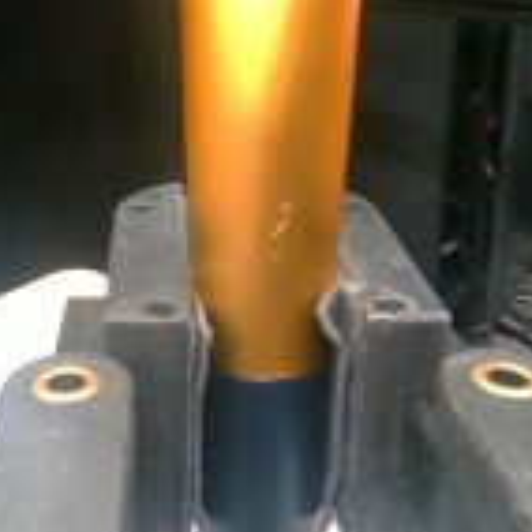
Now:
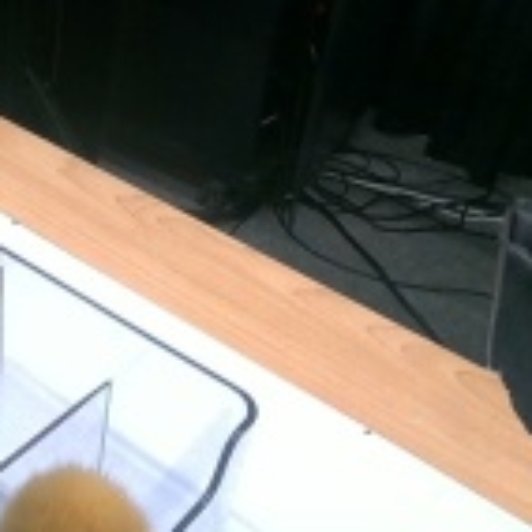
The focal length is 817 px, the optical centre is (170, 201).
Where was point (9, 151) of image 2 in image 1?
hidden
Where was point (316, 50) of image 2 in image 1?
[493, 169]
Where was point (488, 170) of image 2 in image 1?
out of view
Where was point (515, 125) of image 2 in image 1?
out of view
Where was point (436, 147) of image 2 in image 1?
out of view
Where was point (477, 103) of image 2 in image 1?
out of view
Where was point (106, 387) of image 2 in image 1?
out of view
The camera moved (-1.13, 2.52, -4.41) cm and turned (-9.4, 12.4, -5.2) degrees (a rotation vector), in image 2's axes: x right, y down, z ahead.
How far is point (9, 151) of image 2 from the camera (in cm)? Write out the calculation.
In image 1: hidden, so can't triangulate
Estimated depth ≈ 51.4 cm
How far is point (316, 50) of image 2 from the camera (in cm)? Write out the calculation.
In image 1: (493, 169)
Lens distortion: small
With the camera's turn undone = (493, 169) rotated by (9.4, -12.4, 5.2) degrees = (313, 59)
Disparity in y = 59 - 50 = 9 px, too small to triangulate
Estimated depth ≈ 155.0 cm
